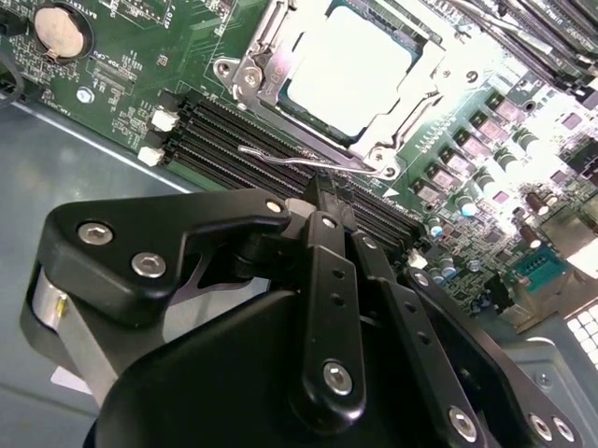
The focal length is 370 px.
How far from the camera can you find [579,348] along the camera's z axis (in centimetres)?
18.0

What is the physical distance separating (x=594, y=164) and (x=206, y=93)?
7.23 inches

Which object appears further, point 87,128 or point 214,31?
point 87,128

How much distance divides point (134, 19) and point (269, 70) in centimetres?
6.1

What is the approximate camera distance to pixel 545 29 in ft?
0.483

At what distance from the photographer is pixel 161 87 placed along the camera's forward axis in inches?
6.77

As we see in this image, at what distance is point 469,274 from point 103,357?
21.4cm

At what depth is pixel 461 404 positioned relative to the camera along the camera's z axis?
6.8 centimetres

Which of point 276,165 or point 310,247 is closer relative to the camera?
point 310,247

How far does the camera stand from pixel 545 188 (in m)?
0.190

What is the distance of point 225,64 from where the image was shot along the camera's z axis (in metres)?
0.165

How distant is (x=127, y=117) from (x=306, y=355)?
0.163 meters

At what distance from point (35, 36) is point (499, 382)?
0.710 feet

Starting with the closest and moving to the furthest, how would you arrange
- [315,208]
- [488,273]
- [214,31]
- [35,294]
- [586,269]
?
1. [35,294]
2. [315,208]
3. [214,31]
4. [586,269]
5. [488,273]

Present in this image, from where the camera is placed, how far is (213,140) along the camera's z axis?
0.599 feet

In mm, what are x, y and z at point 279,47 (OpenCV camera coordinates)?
(-7, -73, 153)

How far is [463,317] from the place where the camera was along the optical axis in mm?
107

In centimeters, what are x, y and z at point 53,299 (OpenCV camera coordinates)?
(-4.8, 1.5, 7.2)

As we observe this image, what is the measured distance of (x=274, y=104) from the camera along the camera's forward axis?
16.7 cm

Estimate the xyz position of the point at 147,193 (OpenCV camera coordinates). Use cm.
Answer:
(-7.4, -1.4, 18.3)

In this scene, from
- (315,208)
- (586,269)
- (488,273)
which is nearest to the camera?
(315,208)

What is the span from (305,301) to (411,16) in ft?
0.419

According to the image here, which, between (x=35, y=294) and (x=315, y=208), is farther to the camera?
(x=315, y=208)
